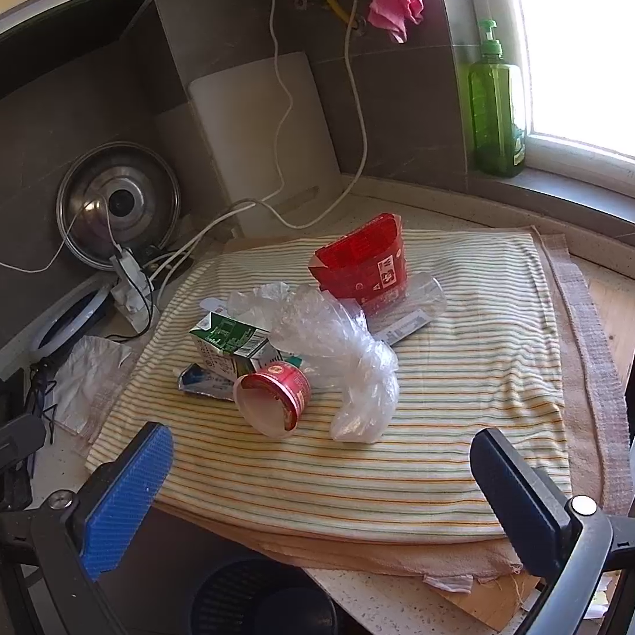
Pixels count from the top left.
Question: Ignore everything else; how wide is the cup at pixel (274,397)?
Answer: Approx. 0.075 m.

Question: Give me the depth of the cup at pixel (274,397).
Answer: Approx. 0.340 m.

